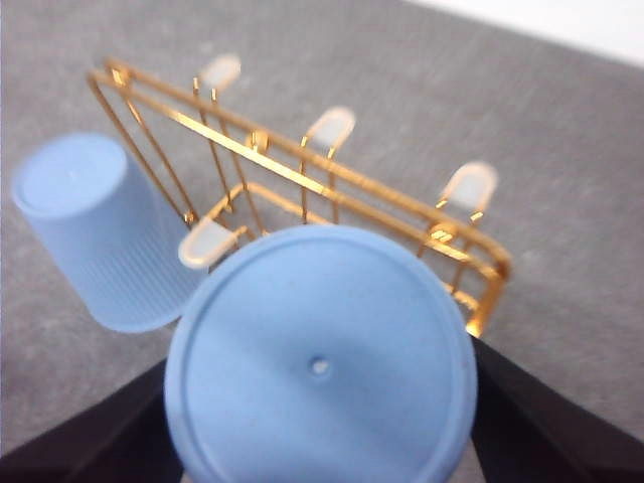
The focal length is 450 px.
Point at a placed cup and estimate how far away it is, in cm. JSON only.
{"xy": [97, 230], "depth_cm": 22.2}
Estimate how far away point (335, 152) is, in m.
0.420
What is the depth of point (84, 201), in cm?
21.1
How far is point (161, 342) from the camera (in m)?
0.332
